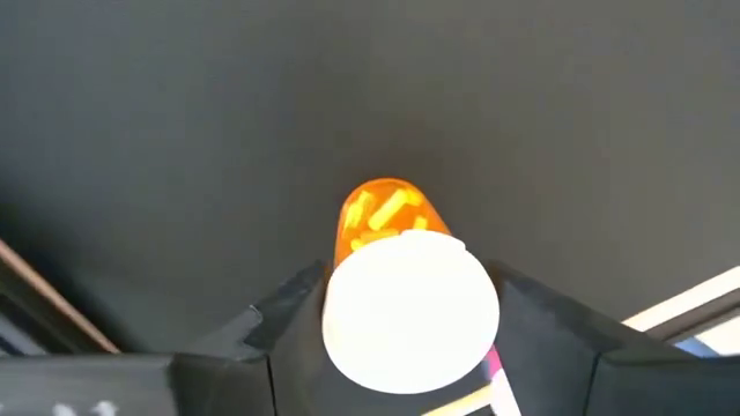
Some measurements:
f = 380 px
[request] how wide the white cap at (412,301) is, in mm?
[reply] 43 mm wide.
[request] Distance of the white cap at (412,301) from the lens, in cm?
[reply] About 9.1 cm.
